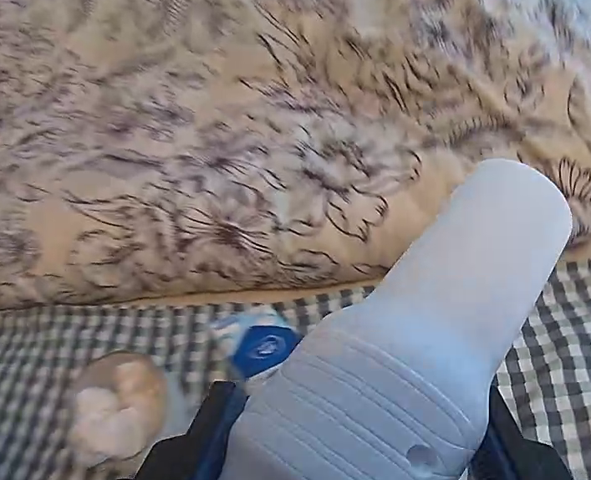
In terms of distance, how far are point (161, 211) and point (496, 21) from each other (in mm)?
365

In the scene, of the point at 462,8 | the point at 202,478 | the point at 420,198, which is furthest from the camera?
the point at 462,8

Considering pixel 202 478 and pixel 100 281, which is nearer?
pixel 202 478

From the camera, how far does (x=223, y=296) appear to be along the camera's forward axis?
449 mm

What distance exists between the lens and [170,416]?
33.3 cm

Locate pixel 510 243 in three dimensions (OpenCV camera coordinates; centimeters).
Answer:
(4.8, 0.1, 10.8)

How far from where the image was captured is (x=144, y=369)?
33.8cm

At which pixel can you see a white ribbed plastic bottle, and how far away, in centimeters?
[399, 370], 8.5 centimeters

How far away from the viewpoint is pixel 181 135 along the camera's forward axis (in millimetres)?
517

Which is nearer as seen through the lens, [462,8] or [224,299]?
[224,299]

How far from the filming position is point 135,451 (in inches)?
12.34

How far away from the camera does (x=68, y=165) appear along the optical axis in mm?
518

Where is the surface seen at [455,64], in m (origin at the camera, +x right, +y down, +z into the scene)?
(0.141, -0.160, 0.433)

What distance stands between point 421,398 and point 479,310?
0.083ft

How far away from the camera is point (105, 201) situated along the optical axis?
1.491ft

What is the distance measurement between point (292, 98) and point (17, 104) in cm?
43.9

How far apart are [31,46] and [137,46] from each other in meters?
0.197

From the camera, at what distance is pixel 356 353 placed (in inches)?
3.46
